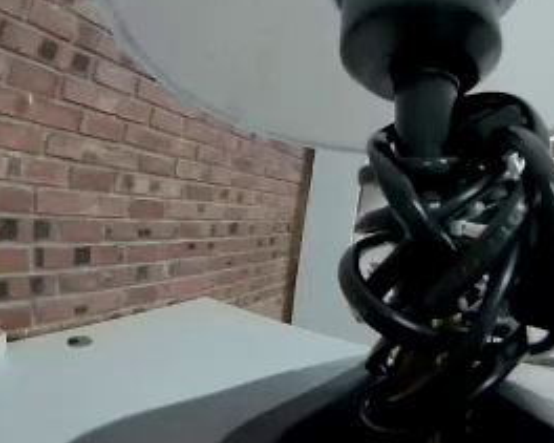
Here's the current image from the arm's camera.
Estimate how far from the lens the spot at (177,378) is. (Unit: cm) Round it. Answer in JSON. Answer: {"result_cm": 65}
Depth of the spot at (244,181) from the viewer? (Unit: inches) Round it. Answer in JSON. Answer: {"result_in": 49}
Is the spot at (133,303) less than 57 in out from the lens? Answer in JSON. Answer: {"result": true}
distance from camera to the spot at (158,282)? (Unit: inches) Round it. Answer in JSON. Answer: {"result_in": 40}
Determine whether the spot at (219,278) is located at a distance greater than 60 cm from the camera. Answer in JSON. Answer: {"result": true}
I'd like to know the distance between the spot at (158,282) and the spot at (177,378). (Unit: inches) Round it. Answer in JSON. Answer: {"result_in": 16}
